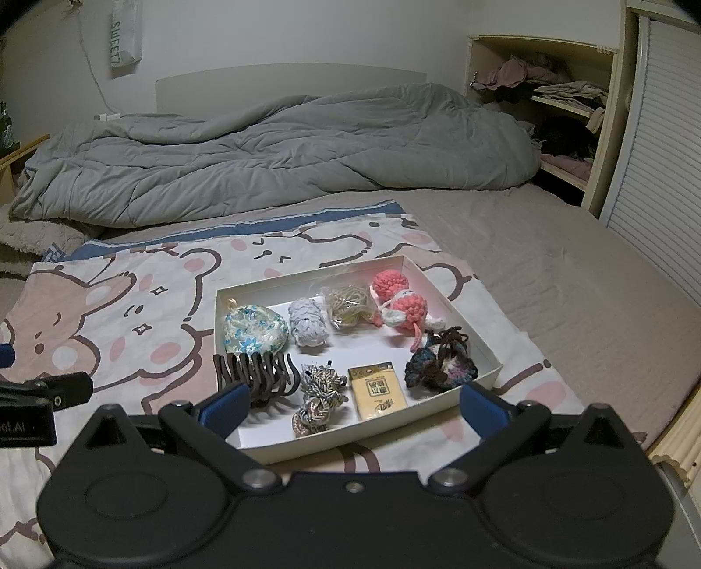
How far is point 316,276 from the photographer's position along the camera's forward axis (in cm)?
51.7

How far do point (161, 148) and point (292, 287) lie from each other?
79.5cm

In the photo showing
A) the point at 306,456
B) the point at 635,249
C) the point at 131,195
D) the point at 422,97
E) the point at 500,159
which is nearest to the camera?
the point at 306,456

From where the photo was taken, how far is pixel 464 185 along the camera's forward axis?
981mm

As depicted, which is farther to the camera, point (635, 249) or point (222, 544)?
point (635, 249)

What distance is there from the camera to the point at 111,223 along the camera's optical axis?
0.680 meters

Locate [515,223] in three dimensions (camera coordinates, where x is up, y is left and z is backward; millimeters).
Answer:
(223, -438, -815)

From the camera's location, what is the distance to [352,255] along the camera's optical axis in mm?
635

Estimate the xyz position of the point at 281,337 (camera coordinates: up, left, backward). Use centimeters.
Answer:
(-4.4, 10.2, -42.3)

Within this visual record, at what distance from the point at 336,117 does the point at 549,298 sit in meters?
0.921

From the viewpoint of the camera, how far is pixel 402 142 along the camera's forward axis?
0.985m

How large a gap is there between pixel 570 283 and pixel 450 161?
57.5 centimetres

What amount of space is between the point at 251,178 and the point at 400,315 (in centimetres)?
62.5

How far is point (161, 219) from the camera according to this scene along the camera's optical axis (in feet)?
2.426

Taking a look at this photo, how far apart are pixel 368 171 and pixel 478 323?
2.021 ft

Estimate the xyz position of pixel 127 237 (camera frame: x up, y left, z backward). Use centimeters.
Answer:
(18.0, 62.6, -71.4)

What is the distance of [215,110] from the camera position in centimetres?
105.1

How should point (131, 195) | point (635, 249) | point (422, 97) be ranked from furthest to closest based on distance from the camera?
point (422, 97), point (635, 249), point (131, 195)

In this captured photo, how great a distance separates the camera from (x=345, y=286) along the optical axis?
49.2cm

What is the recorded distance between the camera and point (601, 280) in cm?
62.3

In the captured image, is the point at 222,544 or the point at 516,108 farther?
the point at 516,108

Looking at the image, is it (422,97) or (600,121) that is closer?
(600,121)

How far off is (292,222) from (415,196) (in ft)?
1.263
